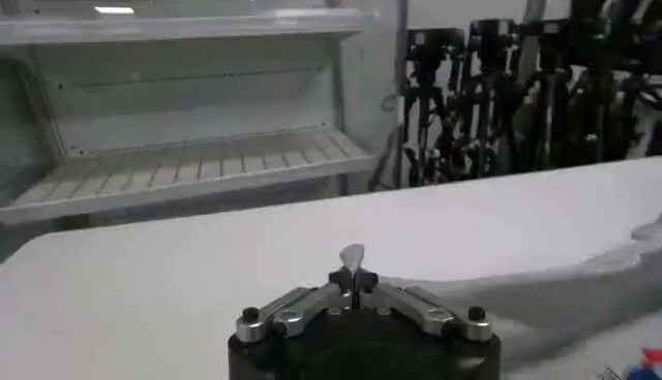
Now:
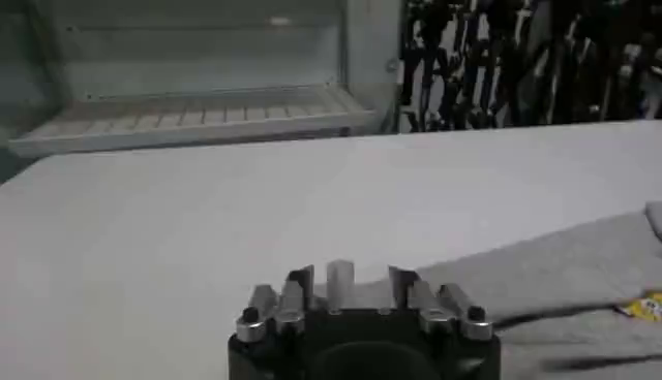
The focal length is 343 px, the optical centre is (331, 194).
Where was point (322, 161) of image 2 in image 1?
[330, 228]
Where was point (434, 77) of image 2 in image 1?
[432, 117]
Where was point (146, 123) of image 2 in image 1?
[139, 181]
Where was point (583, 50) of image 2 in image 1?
[573, 77]
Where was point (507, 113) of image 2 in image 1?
[504, 143]
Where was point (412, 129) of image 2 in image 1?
[411, 167]
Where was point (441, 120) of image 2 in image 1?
[440, 158]
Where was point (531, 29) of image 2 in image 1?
[520, 62]
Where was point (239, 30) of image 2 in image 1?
[232, 78]
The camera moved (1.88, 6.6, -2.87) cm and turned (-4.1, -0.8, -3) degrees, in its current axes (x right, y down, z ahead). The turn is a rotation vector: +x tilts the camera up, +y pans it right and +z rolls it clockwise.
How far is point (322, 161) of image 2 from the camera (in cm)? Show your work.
Same point in image 1: (330, 228)
Lens distortion: small
With the camera's turn undone = (330, 228) rotated by (4.1, 0.8, 3) degrees = (334, 203)
Shift in y = 203 - 161 = 42 px
Pixels from centre = 203 - 194 = 9 px
Depth = (focal length × move down - pixels from centre × move ahead) / shift = (343 × 6.6 - 9 × (-2.87)) / 42 = (2263.8 - (-25.83)) / 42 = 2289.63 / 42 = 54.5 cm
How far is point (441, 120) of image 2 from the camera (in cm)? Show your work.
Same point in image 1: (440, 158)
Lens distortion: small
With the camera's turn undone = (440, 158) rotated by (4.1, 0.8, 3) degrees = (449, 139)
Shift in y = 139 - 120 = 19 px
Pixels from centre = 139 - 194 = -55 px
Depth = (focal length × move down - pixels from centre × move ahead) / shift = (343 × 6.6 - (-55) × (-2.87)) / 19 = (2263.8 - 157.85) / 19 = 2105.95 / 19 = 110.8 cm
